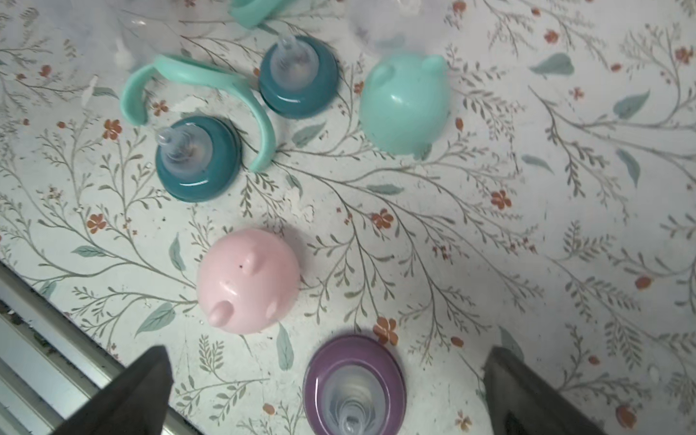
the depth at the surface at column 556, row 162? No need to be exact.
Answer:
Roughly 25 centimetres.
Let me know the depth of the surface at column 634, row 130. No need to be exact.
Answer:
It's roughly 25 centimetres from the lens.
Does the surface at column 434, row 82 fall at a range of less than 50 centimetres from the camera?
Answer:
Yep.
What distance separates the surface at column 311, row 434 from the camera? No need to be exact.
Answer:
About 23 centimetres from the camera.
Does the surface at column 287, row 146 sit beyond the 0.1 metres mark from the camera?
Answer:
Yep.
